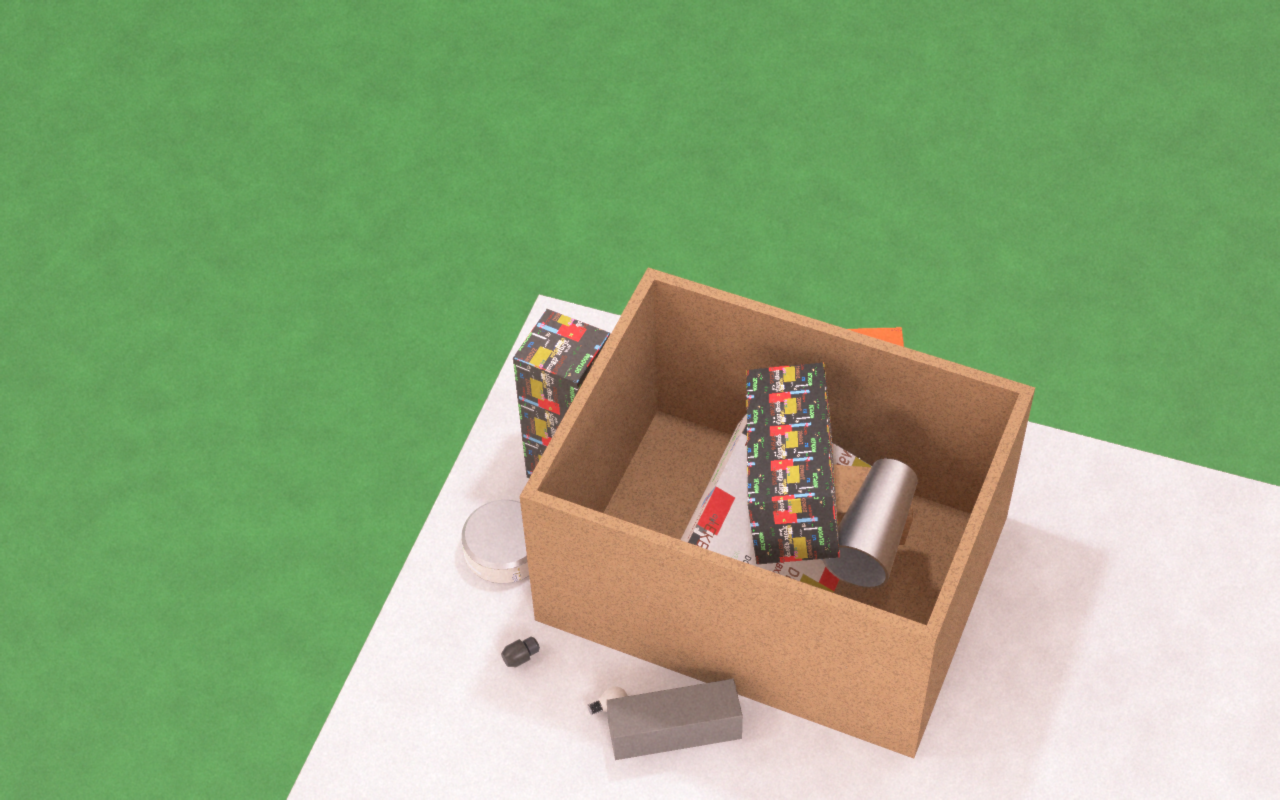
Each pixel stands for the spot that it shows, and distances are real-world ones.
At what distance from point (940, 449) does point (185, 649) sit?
1.42 meters

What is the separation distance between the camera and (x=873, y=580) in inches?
75.13

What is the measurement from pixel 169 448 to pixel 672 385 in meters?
1.35

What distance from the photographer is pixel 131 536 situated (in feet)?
10.27

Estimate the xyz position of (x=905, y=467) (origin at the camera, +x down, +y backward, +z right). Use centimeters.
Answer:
(6.4, -193.0, 25.4)

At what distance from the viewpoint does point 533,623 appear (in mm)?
2029

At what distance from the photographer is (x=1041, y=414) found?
3234mm

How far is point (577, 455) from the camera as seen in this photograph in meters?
1.95

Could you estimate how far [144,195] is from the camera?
11.714ft

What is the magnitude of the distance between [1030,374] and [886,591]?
1.32 m

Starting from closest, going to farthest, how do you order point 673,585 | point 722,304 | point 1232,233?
point 673,585
point 722,304
point 1232,233

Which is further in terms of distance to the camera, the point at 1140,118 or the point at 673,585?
the point at 1140,118

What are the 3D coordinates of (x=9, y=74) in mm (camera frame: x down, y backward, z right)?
(-607, -3766, -1175)

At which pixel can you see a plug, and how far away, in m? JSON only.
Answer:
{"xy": [519, 651], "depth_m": 1.984}

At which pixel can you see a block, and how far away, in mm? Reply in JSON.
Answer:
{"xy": [674, 719], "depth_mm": 1907}

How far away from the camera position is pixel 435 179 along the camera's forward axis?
357.8 cm

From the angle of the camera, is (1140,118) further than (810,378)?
Yes

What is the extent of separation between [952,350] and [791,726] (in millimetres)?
1468

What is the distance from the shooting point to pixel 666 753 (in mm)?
1937
